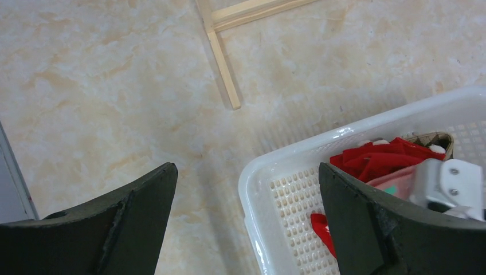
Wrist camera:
How far is the basket at (279, 192) displaced sideways from the gripper fingers in cm? Just the number. Count left as positive.
Answer:
-5.1
Along the approach direction, how far is the basket at (279, 192) past the fingertips in cm? Just the number.
Answer:
10.5
